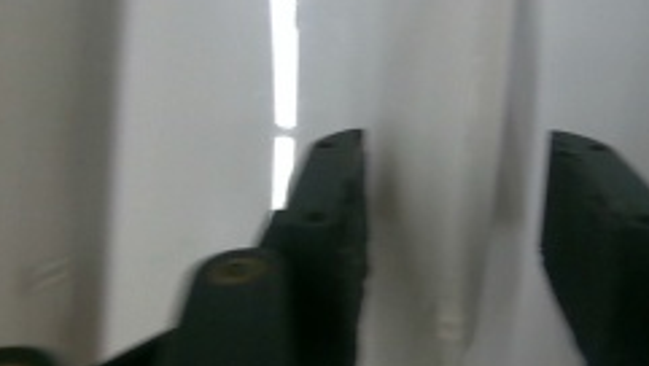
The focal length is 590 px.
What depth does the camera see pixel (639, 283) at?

74mm

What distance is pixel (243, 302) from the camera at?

74mm

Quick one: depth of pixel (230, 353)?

66mm

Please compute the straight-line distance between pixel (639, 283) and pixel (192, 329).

58mm

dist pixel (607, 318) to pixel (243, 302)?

49mm

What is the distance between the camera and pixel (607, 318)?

76mm

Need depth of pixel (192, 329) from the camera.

70mm

